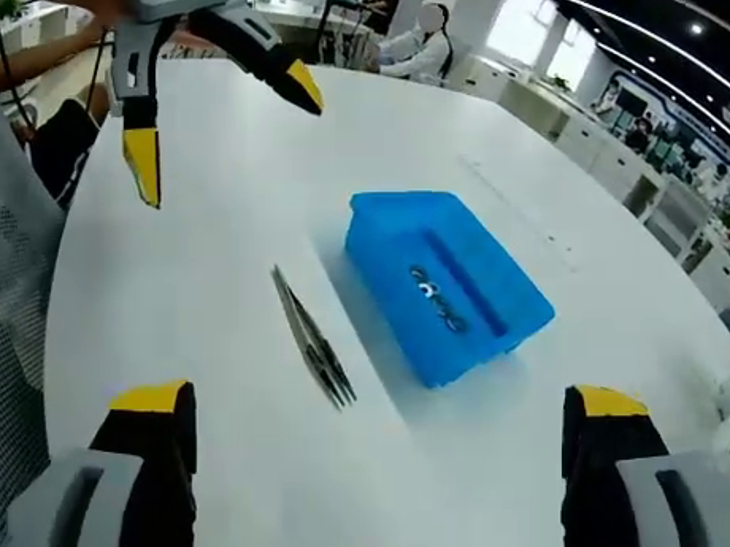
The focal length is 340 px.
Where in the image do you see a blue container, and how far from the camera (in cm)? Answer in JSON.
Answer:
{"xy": [448, 284], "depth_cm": 31.0}

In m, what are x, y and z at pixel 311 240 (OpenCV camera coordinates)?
(-0.048, -0.030, 0.301)

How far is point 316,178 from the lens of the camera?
373 millimetres

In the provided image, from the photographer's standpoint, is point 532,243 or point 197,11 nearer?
point 197,11

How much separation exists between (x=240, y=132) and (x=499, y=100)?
307.4 centimetres

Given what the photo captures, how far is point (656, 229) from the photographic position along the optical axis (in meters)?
1.676

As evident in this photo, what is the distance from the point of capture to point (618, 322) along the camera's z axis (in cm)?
35.2

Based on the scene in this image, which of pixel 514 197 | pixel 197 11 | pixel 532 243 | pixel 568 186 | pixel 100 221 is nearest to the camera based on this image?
pixel 197 11

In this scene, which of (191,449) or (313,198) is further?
(313,198)

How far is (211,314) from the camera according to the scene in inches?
8.62

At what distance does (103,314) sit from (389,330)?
0.711ft

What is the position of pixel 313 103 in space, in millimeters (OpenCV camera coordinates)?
(-42, -133, 238)

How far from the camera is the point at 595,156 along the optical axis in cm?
200.0

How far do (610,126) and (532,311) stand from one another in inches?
205.38

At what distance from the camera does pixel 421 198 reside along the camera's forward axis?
314mm

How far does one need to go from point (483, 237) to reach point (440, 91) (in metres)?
0.798

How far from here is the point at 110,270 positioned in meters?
0.208

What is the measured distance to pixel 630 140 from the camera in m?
3.393
